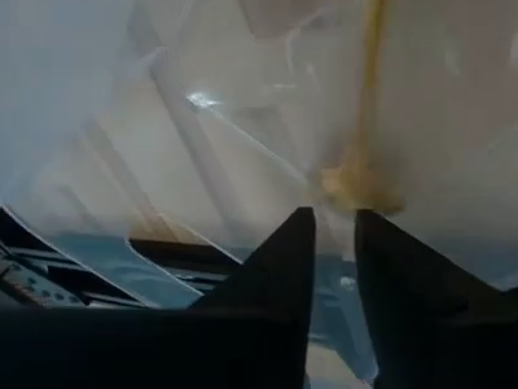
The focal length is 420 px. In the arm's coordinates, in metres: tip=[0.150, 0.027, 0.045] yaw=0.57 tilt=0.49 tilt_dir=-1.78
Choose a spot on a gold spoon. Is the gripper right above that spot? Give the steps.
Gold spoon: at (374, 65)
Going straight down, the gripper lands at: (391, 108)
Offset right in the image ≈ -0.007 m
Offset up in the image ≈ 0.017 m
Image right, in the arm's axes = (cos(yaw), sin(yaw)) = (cos(0.57), sin(0.57)) = (0.842, 0.540)
Image up, in the arm's axes = (-sin(yaw), cos(yaw)) = (-0.540, 0.842)
Move = offset right · image right + offset up · image up = -0.007 · (0.842, 0.540) + 0.017 · (-0.540, 0.842) = (-0.015, 0.011) m
Target = tip + move = (0.150, 0.027) + (-0.015, 0.011) = (0.135, 0.038) m
Distance to move = √((-0.015)² + 0.011²) = 0.019 m
Lined up (within 0.02 m)? 0.019 < 0.02, so yes
